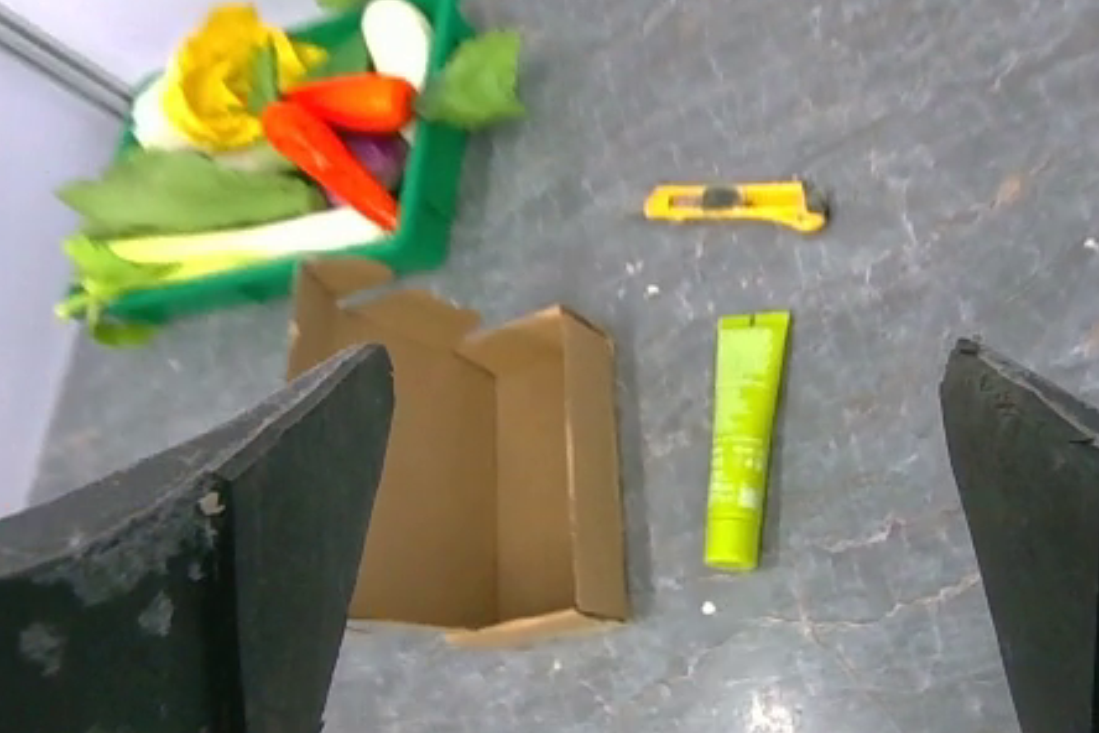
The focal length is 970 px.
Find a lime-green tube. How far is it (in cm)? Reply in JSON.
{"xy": [751, 342], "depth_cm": 57.7}
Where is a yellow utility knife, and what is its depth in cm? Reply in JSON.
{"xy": [795, 206], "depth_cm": 60.6}
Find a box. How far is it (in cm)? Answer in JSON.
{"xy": [493, 546], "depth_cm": 60.1}
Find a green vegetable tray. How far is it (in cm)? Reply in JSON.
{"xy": [426, 201], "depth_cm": 70.4}
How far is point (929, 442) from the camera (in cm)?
51.7
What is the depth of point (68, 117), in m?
1.007
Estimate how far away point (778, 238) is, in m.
0.612
